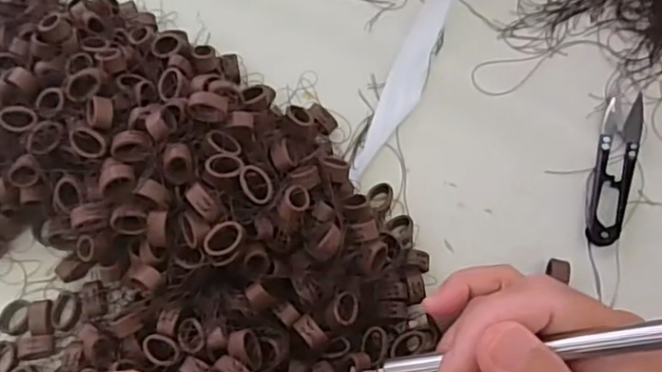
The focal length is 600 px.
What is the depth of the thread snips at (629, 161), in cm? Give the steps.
Opposite edges: (639, 93), (609, 246)
Real span ~ 9.5 cm
Span in the image = sqrt((639 - 609)**2 + (246 - 93)**2) = 156 px
Distance = focal length * real span / span in the image = 600 * 9.5 / 156 = 36.5 cm
